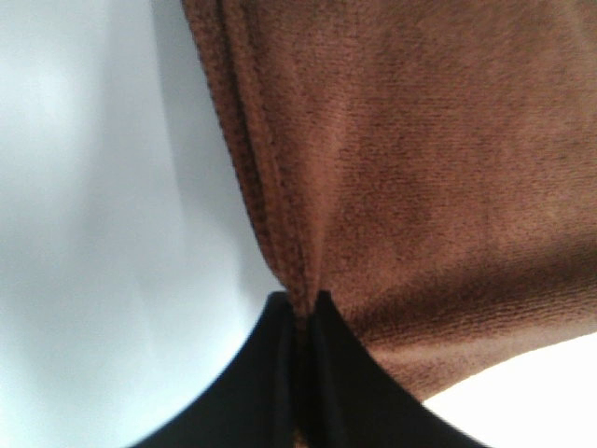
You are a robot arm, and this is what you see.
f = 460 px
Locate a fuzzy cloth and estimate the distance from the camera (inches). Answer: 420,168, 5.8 inches
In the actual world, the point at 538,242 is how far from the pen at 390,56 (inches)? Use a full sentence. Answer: This image doesn't seem to have a pen in it.
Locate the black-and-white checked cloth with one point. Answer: I can't tell, because I don't see any black-and-white checked cloth.
